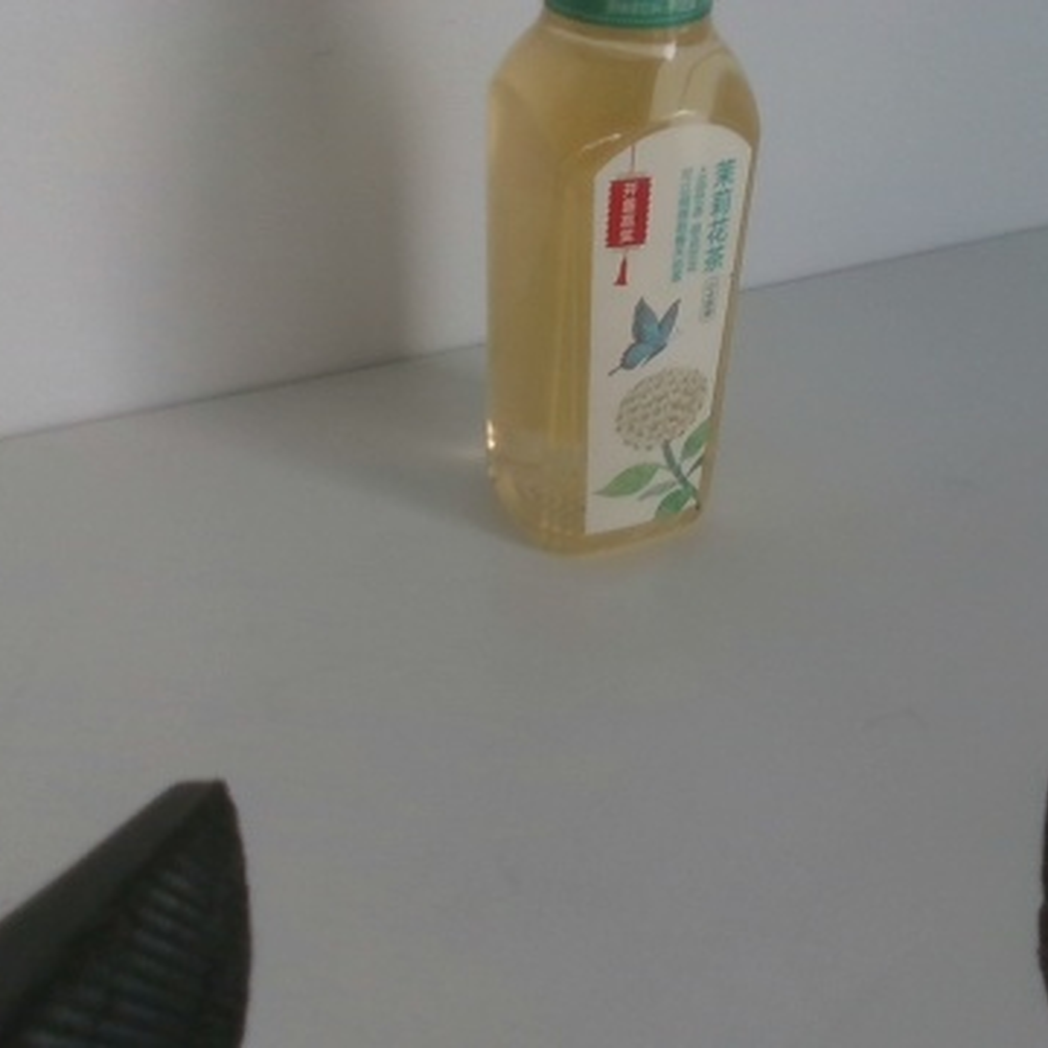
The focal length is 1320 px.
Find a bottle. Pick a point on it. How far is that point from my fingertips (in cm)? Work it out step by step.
Where the fingertips would meet: pixel (652, 867), depth ≈ 11.9 cm
Bottle: pixel (624, 106), depth ≈ 30.6 cm
Ahead = object depth - fingertip depth = 30.6 - 11.9 = 18.7 cm
Right of the fingertips ≈ 0.0 cm
Down from the fingertips ≈ -12.8 cm
Distance = √(ahead² + right² + down²) = √(18.7² + 0.0² + (-12.8)²) = 22.7 cm
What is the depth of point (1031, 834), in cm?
31.1
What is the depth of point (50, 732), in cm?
31.6
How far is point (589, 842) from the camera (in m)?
0.300
